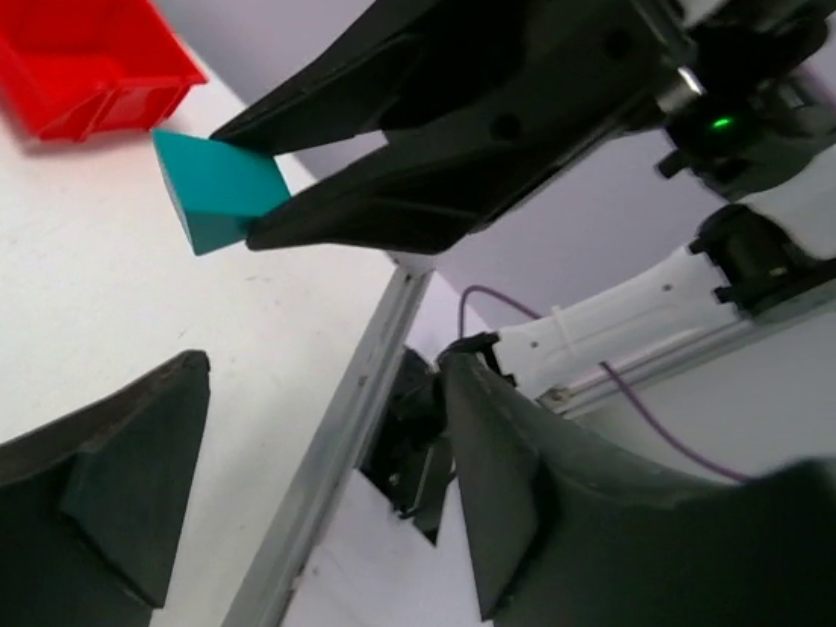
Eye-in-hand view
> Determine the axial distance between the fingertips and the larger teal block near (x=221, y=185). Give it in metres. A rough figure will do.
0.05 metres
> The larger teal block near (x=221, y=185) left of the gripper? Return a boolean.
true
